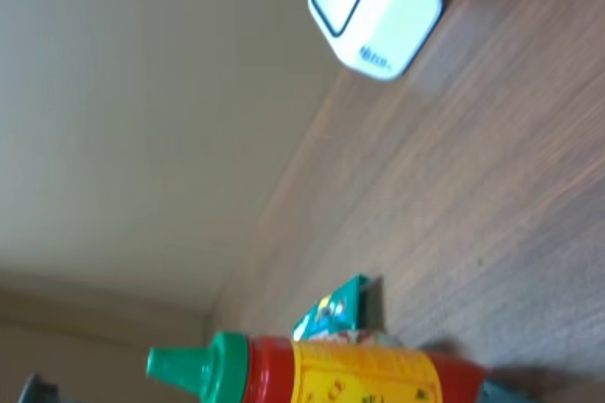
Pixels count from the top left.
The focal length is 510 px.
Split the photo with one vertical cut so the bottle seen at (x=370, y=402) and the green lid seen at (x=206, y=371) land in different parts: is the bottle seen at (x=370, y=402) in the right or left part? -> right
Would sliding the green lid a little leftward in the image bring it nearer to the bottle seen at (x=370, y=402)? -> no
